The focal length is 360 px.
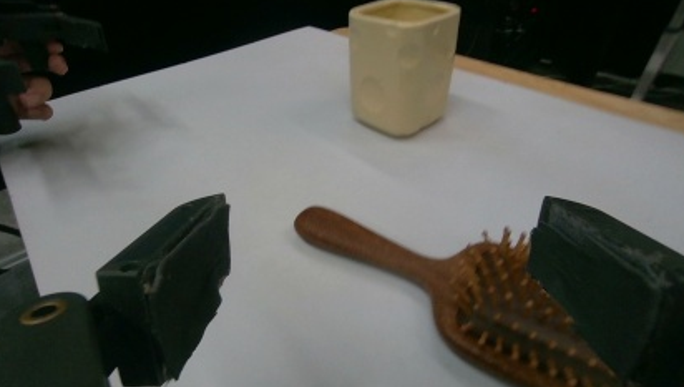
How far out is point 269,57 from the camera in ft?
1.853

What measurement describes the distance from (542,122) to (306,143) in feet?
0.811

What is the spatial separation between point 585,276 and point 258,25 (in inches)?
37.29

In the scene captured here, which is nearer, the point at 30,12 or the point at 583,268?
the point at 583,268

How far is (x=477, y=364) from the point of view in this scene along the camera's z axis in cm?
18.0

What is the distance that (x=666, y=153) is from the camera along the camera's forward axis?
1.060 feet

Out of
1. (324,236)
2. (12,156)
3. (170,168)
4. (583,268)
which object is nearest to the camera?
(583,268)

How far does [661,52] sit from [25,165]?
1830mm

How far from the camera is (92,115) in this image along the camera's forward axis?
43.6 cm

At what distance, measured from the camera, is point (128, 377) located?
0.064 metres

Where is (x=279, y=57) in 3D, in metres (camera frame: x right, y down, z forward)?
(-0.097, -0.213, 0.563)

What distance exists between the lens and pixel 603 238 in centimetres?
6.9

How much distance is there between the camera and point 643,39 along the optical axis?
62.62 inches

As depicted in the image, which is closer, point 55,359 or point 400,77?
point 55,359

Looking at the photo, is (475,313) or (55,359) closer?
(55,359)

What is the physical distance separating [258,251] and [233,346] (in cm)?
7.0

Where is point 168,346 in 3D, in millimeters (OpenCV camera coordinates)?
(-31, 27, 64)

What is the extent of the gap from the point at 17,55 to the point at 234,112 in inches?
7.88

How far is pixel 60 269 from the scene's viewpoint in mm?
252

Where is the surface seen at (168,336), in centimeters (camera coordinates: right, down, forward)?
(-3.1, 2.6, 6.4)

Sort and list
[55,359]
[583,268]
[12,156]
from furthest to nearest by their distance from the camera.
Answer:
[12,156], [583,268], [55,359]

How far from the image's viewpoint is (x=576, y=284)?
76mm
